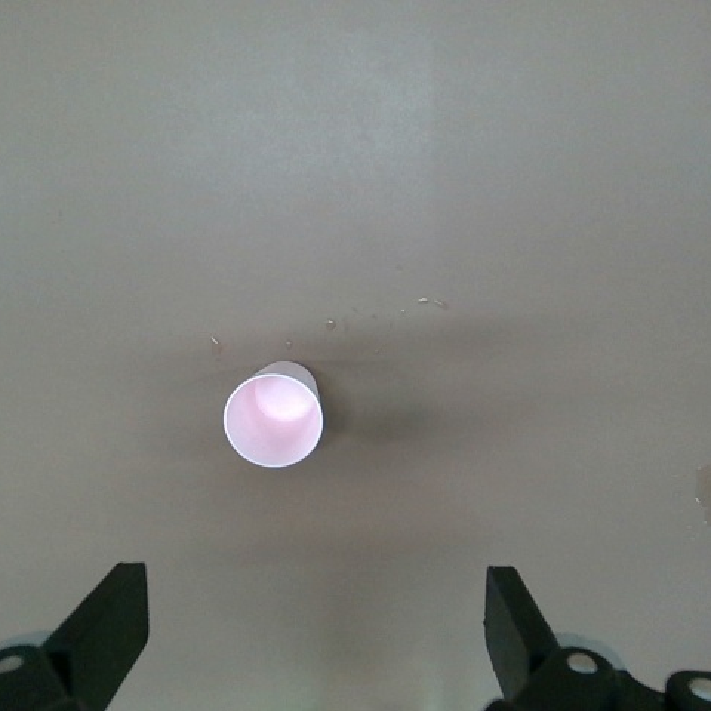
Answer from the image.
Determine the left-right offset of the pink cup @ <273, 418> from the fingertips. Measure in cm. Count right as positive. Answer: -6.5
The pink cup @ <273, 418>: how far in front of the fingers, along the direction the hand points, in cm? Answer: 35.5
